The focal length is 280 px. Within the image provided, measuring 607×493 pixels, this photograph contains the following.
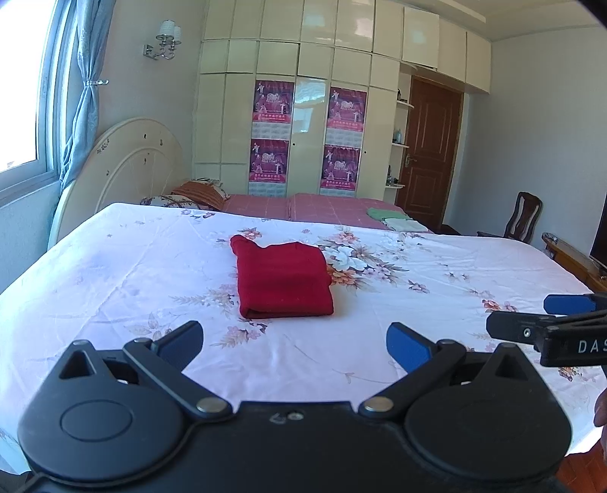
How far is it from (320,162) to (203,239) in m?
2.262

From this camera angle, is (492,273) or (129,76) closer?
(492,273)

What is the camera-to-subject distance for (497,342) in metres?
0.428

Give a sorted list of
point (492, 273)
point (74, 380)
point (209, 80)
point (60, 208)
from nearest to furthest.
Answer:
point (74, 380) < point (492, 273) < point (60, 208) < point (209, 80)

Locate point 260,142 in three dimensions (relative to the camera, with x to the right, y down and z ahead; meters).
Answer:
(-0.364, -1.140, 2.606)

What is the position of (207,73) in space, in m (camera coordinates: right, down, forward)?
(-0.872, -1.802, 2.220)

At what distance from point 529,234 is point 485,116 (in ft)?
5.242

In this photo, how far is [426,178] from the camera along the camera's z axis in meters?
3.331

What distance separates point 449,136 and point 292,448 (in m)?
3.995

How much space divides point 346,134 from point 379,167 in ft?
1.650

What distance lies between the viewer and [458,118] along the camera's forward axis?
9.749 ft

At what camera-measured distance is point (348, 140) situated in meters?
2.665

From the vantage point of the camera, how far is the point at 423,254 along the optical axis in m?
0.783

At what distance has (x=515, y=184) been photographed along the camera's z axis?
7.357 feet

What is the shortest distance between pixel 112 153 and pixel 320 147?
6.662 ft

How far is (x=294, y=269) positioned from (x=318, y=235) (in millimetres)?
300

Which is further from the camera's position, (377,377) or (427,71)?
(427,71)

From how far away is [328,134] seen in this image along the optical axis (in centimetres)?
262.3

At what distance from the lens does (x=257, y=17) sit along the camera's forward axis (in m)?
1.996

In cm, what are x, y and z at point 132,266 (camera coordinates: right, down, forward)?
(-36.9, 1.8, 55.8)

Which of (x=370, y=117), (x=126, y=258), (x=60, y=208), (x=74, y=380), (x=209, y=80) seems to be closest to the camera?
(x=74, y=380)

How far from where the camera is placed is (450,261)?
2.453ft

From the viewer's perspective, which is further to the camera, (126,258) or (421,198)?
(421,198)
